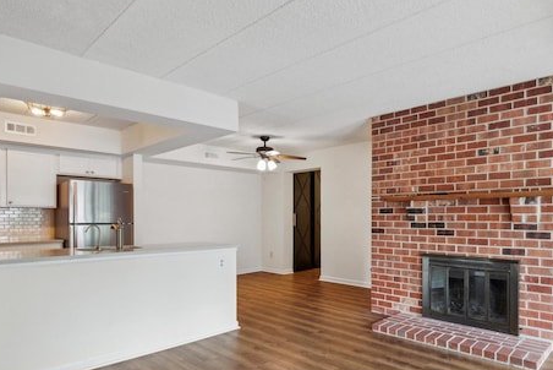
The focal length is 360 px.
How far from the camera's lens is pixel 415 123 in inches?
159

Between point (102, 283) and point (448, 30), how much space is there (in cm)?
332

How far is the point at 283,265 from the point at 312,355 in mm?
4455

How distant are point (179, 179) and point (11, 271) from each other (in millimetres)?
4054

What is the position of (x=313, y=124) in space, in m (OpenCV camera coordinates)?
(0.53, -0.80, 4.85)

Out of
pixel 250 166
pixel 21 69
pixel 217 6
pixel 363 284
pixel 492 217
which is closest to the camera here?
pixel 217 6

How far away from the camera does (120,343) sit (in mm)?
3195

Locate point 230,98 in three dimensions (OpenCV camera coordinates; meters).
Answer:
(-0.46, -0.89, 3.91)

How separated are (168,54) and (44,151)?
10.8ft

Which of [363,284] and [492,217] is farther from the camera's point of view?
[363,284]

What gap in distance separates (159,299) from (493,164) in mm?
3496

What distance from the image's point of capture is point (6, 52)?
2.75m

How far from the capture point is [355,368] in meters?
2.72

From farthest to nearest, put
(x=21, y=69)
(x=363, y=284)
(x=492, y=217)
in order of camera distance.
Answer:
(x=363, y=284)
(x=492, y=217)
(x=21, y=69)

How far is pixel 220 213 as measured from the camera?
7354 millimetres

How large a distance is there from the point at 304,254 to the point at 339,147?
2746mm

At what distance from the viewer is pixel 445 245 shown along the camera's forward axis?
365 cm

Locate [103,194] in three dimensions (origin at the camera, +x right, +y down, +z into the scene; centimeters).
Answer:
(-232, 15, 516)

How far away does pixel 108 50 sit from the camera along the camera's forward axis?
290 centimetres

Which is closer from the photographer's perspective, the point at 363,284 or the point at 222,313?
the point at 222,313

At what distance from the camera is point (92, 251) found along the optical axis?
344 cm

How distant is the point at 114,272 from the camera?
324 centimetres

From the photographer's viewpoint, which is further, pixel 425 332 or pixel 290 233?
pixel 290 233
